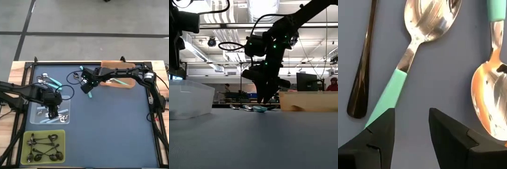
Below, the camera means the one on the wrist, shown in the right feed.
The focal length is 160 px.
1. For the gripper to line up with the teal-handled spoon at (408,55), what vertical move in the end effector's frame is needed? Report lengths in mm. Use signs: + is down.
-36
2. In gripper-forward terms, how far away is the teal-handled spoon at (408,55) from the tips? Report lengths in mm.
37
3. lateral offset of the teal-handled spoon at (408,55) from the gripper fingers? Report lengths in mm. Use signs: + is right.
-3
